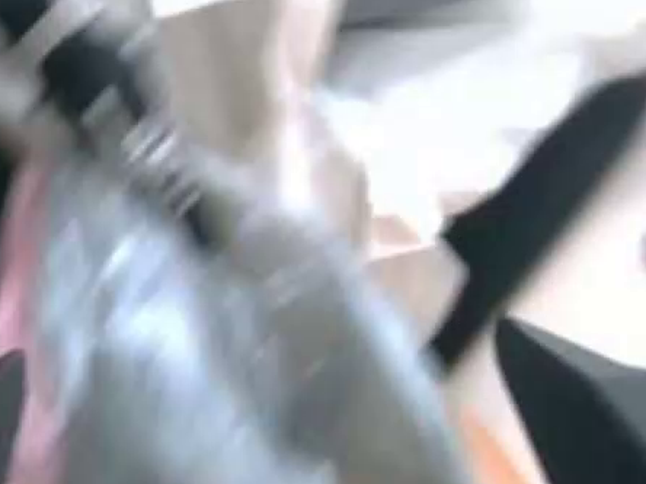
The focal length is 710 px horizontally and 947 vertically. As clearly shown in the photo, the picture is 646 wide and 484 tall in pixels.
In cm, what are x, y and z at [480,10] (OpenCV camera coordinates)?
(17.6, -19.9, 87.1)

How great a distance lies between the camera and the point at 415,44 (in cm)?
86.5

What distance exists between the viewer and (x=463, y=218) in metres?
0.91

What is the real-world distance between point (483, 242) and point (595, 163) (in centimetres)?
14.7

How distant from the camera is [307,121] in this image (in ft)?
2.37

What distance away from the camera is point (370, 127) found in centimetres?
82.8

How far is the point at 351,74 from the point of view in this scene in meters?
0.86

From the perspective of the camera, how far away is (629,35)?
34.64 inches

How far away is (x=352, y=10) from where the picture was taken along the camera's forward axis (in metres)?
0.84

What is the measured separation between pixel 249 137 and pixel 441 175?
13.19 inches

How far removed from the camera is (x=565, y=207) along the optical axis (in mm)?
926

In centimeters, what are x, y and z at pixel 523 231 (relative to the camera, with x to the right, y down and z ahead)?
(24.0, -0.8, 92.6)

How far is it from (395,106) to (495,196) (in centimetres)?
15.6

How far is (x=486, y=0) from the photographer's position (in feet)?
2.86

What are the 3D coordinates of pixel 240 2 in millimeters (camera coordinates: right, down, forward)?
(-59, -124, 496)

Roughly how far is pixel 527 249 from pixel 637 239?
0.394 ft
